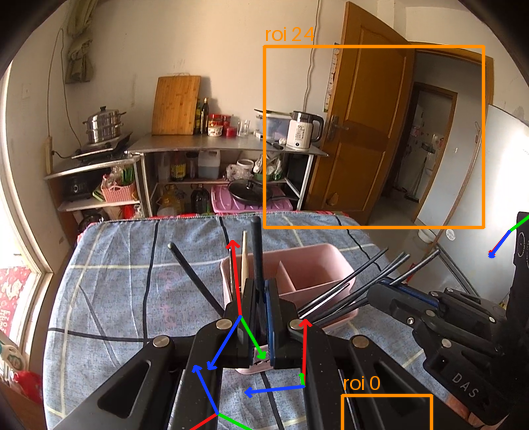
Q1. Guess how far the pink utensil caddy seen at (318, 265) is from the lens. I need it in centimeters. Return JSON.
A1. {"result_cm": 26.3}

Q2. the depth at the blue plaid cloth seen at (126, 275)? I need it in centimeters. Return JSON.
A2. {"result_cm": 32.0}

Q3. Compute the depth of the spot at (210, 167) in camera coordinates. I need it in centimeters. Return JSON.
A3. {"result_cm": 137.1}

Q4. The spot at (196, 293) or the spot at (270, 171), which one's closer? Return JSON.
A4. {"result": "spot at (196, 293)"}

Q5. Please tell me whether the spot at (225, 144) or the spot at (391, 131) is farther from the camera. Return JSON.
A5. {"result": "spot at (391, 131)"}

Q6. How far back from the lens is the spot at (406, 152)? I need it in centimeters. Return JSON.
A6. {"result_cm": 251.9}

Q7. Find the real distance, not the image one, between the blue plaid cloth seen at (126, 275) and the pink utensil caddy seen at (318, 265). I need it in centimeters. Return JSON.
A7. {"result_cm": 34.2}

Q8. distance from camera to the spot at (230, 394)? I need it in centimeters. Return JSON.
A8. {"result_cm": 20.0}

